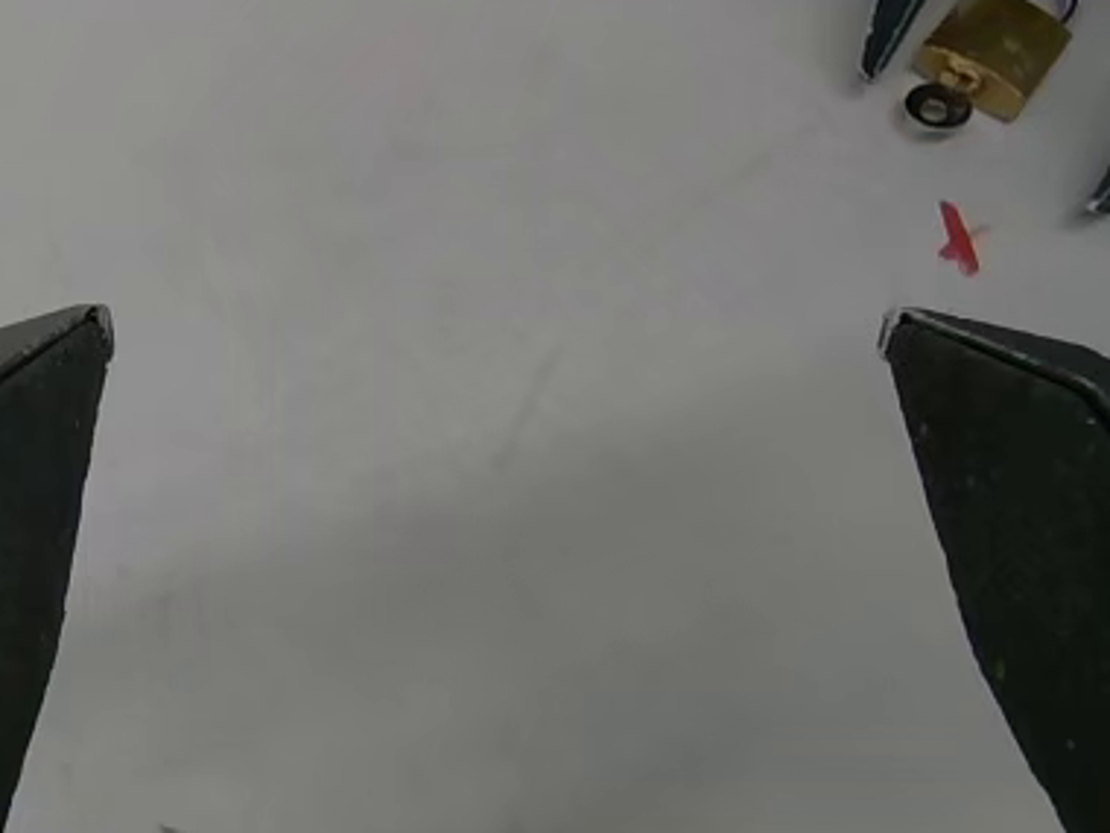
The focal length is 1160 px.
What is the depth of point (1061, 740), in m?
0.08
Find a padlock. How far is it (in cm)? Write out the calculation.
Pixel: (997, 45)
Endpoints: (960, 1), (1053, 66)
Size in pixels = √((1053 − 960)² + (66 − 1)²) = 113 px
Physical size ≈ 2.3 cm
Depth = focal length × physical size / size in pixels = 1160 × 2.3 / 113 = 23.6 cm
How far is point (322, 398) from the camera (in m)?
0.20
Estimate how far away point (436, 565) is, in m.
0.19
